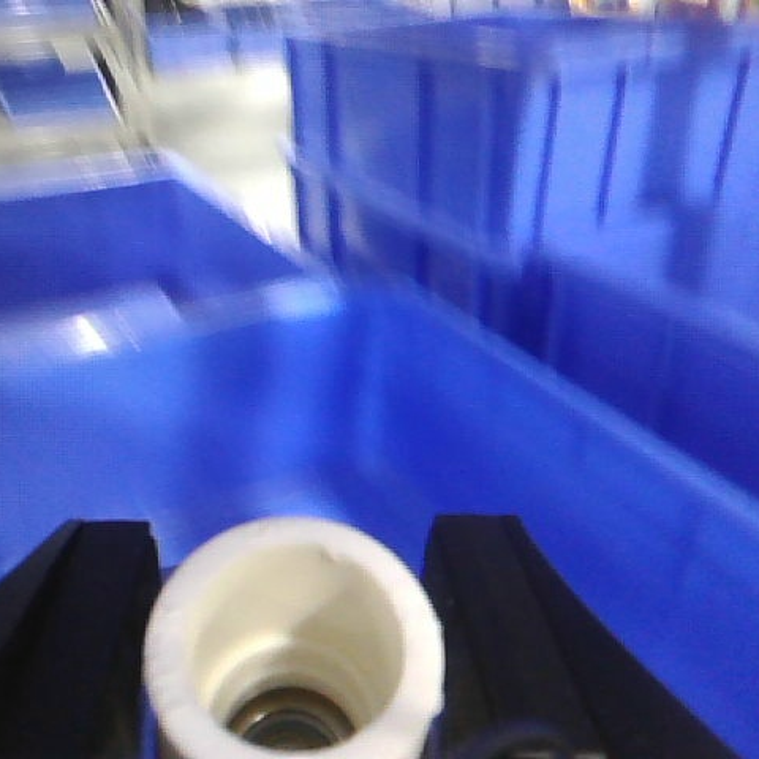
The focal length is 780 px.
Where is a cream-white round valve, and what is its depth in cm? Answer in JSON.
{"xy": [293, 639], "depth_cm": 10.6}
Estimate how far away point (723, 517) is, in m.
0.333
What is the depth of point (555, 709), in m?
0.073
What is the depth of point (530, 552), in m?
0.099
